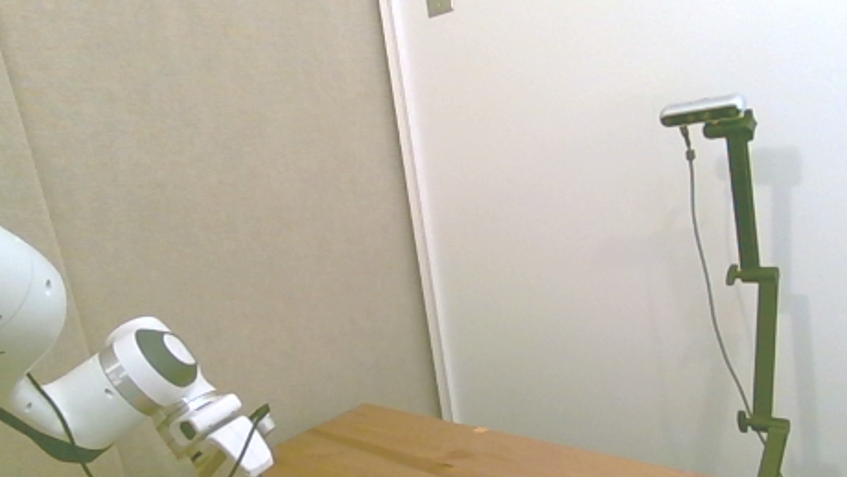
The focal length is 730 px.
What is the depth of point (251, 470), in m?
0.849
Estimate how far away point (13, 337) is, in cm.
61.3
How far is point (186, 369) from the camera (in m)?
0.849
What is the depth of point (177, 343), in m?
0.872
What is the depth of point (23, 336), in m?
0.619
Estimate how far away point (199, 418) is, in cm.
85.6
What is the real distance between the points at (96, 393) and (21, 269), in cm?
23.8
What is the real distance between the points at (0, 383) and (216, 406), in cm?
24.4
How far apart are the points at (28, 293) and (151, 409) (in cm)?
25.9
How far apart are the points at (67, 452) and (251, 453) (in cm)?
19.5
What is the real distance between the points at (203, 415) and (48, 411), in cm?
15.9
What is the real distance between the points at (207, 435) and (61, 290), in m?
0.267
